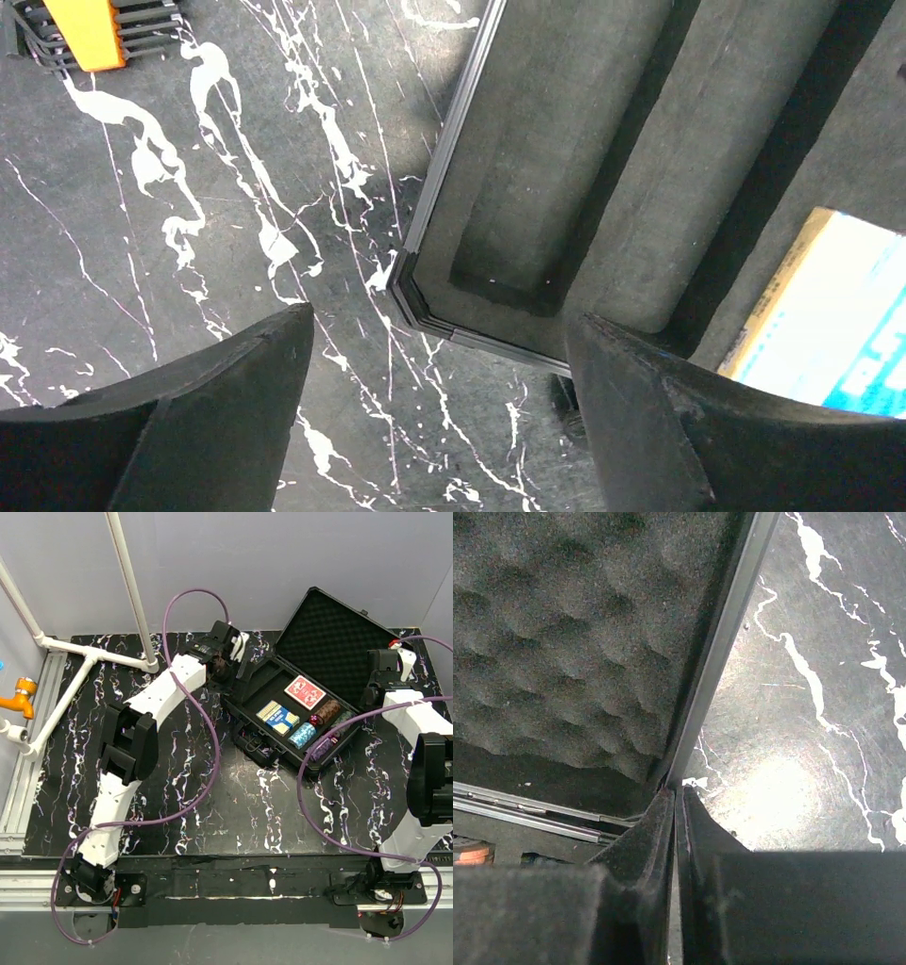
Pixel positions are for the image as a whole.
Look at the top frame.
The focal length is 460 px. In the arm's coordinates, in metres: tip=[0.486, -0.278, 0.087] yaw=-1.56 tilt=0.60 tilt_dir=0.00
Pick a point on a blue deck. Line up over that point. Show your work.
Blue deck: pixel (833, 320)
Where the gripper would land: (437, 306)
Gap right in the image ~ 0.128 m
Gap up in the image ~ 0.000 m
Image right, in the arm's axes = (cos(yaw), sin(yaw)) = (cos(-1.56), sin(-1.56)) = (0.011, -1.000)
Image up, in the arm's axes = (-sin(yaw), cos(yaw)) = (1.000, 0.011)
Move = gap right * image right + gap up * image up = 0.128 * (0.011, -1.000) + 0.000 * (1.000, 0.011) = (0.001, -0.128) m
Goal = tip + move = (0.486, -0.278) + (0.001, -0.128) = (0.487, -0.406) m
Distance to move = sqrt(0.001**2 + (-0.128)**2) = 0.128 m
Already lined up (within 0.02 m)? 0.128 >= 0.02, so no
